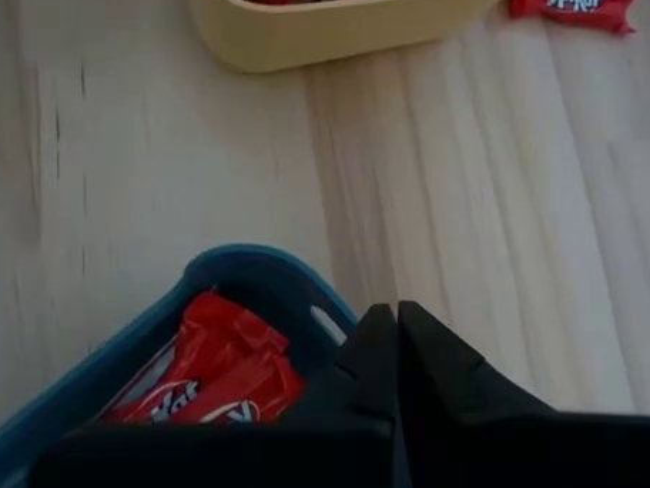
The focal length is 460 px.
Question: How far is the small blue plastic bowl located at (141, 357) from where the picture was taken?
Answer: Somewhere near 153 millimeters.

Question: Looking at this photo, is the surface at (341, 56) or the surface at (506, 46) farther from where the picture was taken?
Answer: I'd go with the surface at (506, 46).

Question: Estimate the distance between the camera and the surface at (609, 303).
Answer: I'd estimate 233 millimeters.

